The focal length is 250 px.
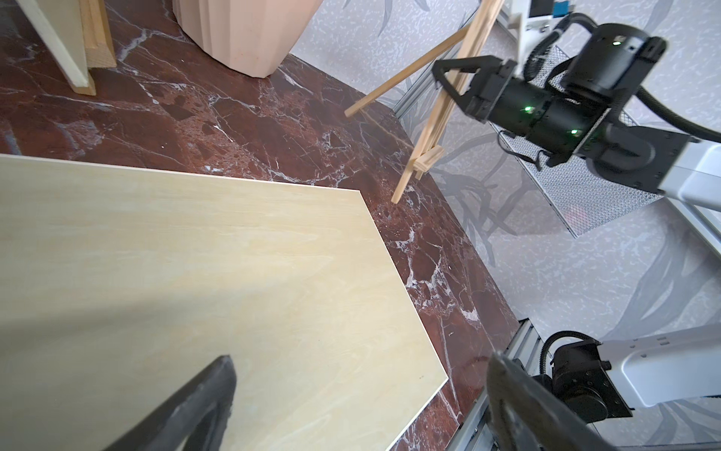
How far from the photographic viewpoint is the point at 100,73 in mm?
254

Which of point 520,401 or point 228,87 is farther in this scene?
point 228,87

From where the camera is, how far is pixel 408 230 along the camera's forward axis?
19.72 inches

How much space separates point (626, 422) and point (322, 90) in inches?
38.36

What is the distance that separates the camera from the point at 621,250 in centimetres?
55.8

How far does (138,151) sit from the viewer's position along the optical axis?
23.9 cm

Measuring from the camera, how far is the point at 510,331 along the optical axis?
568 mm

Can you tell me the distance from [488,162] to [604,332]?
0.471 meters

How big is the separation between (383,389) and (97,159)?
0.335 metres

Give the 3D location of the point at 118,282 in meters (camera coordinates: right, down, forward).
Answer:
(-0.170, 0.038, 0.178)

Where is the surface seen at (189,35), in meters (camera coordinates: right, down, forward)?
(-0.241, -0.252, 0.360)

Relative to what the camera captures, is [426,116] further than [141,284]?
Yes

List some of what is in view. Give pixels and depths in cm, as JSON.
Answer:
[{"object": "flat pale board", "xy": [196, 254], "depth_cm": 22.0}]

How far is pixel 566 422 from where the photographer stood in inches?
2.42

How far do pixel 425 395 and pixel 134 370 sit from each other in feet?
0.943

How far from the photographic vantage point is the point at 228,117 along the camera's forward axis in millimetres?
338

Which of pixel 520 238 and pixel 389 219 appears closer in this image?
pixel 389 219

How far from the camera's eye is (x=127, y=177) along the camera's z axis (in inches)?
8.50
